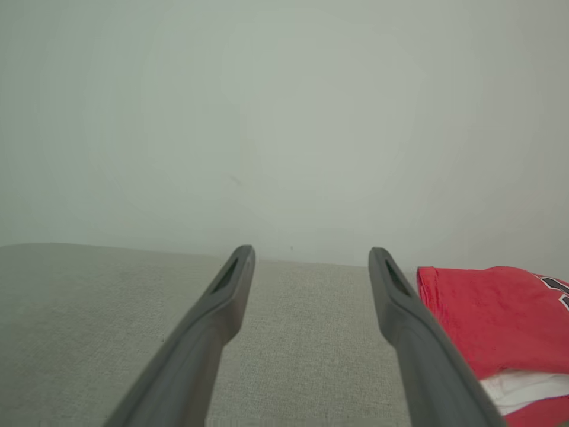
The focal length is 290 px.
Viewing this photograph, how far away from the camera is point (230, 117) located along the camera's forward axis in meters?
0.673

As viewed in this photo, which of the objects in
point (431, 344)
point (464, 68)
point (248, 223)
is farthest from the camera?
point (248, 223)

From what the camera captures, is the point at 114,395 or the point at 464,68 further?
the point at 464,68

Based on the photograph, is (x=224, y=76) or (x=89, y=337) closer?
(x=89, y=337)

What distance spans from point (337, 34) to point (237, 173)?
368mm

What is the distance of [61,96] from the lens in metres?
0.755

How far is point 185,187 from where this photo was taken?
75.5cm

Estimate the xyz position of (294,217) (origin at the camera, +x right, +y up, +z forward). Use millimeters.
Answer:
(26, -10, 714)

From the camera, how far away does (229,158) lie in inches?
27.72

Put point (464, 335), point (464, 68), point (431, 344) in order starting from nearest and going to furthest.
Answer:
point (431, 344)
point (464, 335)
point (464, 68)

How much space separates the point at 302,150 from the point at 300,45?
0.692 ft

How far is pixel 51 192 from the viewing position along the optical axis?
2.832 ft

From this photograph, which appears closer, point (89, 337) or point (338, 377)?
point (338, 377)

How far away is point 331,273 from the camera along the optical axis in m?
0.428

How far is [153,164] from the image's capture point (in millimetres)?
755

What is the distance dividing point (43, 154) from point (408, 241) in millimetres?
974

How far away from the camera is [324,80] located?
0.602 meters

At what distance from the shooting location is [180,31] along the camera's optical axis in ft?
2.099

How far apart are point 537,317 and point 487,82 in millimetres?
487

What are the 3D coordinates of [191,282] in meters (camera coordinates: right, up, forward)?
(-0.124, -0.093, 0.408)

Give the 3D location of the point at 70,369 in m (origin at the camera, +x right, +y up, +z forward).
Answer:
(-0.193, -0.141, 0.277)

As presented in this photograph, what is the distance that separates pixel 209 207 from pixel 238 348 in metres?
0.511

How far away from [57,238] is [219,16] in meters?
0.773
